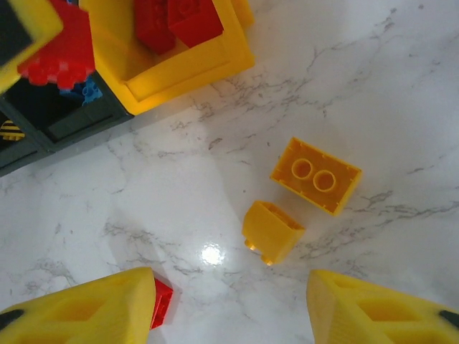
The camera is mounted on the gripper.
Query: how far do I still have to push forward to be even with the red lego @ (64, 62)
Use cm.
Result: 10.5 centimetres forward.
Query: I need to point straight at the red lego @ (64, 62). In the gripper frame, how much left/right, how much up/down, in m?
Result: It's 0.098 metres to the left and 0.063 metres up.
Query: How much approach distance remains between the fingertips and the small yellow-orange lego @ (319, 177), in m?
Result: Around 0.090 metres forward.
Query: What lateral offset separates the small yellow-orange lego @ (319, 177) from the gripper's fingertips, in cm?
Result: 5.5 centimetres to the right.
